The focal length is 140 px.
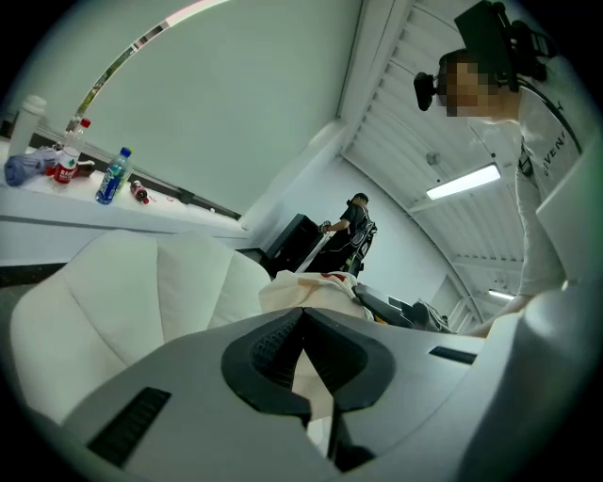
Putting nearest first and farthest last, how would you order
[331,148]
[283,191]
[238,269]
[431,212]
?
[238,269] → [283,191] → [331,148] → [431,212]

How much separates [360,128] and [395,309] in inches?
131.78

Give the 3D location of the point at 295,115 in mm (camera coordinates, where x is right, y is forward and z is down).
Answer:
(-76, 1295, -1397)

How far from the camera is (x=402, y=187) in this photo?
2.890m

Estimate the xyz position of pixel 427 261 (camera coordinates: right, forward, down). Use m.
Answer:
(3.421, 3.158, 0.581)

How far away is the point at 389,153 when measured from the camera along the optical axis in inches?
93.90

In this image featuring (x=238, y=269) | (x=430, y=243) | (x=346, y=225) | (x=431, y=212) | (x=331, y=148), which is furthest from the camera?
(x=430, y=243)

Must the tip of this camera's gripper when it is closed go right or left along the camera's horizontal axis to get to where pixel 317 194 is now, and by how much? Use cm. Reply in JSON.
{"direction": "right", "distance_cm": 35.0}

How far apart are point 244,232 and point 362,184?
2.861 m

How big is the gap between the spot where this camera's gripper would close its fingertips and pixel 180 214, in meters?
1.140

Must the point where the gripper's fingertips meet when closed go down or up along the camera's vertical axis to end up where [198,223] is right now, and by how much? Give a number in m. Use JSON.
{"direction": "up", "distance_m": 0.182}

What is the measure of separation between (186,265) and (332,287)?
45.1 cm

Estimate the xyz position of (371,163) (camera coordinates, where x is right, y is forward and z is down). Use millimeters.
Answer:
(1665, 2990, -1845)

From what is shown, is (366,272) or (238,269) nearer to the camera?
(238,269)

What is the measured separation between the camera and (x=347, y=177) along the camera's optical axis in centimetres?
316.2

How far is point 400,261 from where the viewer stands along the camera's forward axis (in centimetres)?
315.4

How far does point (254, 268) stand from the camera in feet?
2.042

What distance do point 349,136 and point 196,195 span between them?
9.825 ft

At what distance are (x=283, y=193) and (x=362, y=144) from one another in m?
2.251

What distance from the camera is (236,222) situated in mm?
1875

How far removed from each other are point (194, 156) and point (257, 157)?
734 mm

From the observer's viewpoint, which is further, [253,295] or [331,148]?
[331,148]

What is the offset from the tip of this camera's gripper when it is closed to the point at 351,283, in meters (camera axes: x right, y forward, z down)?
(0.082, 0.136, 0.026)

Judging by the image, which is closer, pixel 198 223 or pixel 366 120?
pixel 198 223

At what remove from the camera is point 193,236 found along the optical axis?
0.433 m

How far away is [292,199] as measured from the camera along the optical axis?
2630mm

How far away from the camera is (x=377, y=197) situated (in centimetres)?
316.1
